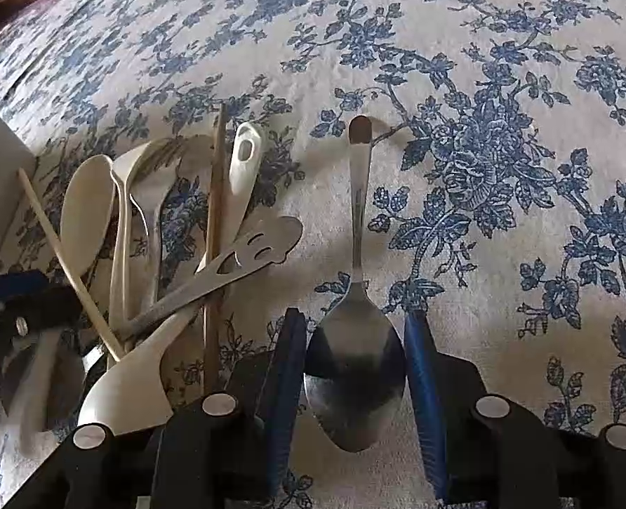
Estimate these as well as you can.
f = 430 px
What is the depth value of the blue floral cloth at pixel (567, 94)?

168 mm.

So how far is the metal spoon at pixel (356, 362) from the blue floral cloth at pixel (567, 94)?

159 mm.

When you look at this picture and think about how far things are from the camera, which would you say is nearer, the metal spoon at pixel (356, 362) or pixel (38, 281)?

The metal spoon at pixel (356, 362).

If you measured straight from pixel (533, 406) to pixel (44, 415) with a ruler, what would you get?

198 mm.

